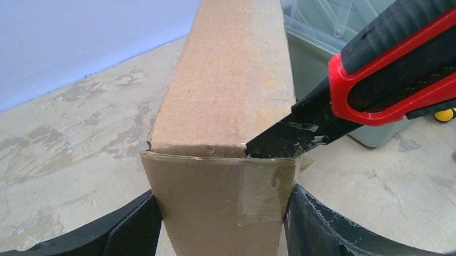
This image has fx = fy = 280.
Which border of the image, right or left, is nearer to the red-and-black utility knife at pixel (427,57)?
Right
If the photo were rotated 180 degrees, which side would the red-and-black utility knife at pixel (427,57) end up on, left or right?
Left
